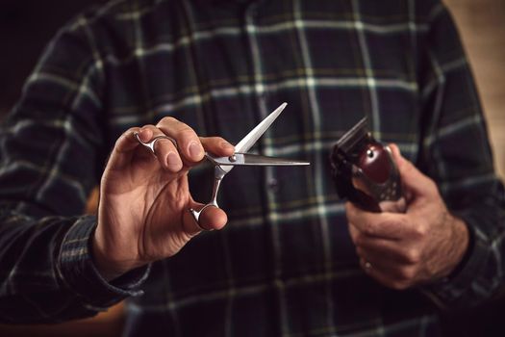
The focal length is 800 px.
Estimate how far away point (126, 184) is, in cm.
78.9
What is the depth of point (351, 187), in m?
0.874
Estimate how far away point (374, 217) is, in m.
0.942
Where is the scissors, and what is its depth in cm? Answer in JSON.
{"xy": [237, 157], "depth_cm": 75.1}
